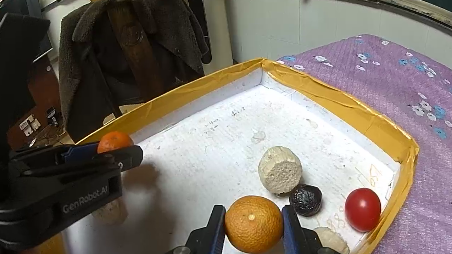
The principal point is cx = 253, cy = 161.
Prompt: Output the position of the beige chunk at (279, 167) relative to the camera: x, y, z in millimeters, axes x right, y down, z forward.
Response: [19, 7, 150]

